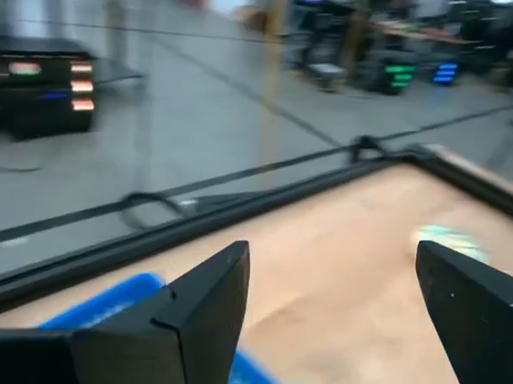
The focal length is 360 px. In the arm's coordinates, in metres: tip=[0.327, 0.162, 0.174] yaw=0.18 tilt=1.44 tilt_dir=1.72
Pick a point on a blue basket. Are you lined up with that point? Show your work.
Blue basket: pixel (142, 285)
Going straight down, the gripper lands: below the image
Offset right in the image: about -0.087 m
Offset up in the image: about 0.089 m
Image right, in the arm's axes = (cos(yaw), sin(yaw)) = (cos(0.18), sin(0.18)) = (0.984, 0.179)
Image up, in the arm's axes = (-sin(yaw), cos(yaw)) = (-0.179, 0.984)
Move = offset right * image right + offset up * image up = -0.087 * (0.984, 0.179) + 0.089 * (-0.179, 0.984) = (-0.102, 0.072) m
Target = tip + move = (0.327, 0.162) + (-0.102, 0.072) = (0.225, 0.234) m
Distance to move = sqrt((-0.102)^2 + 0.072^2) = 0.125 m
Lined up (within 0.02 m)? 0.125 >= 0.02, so no
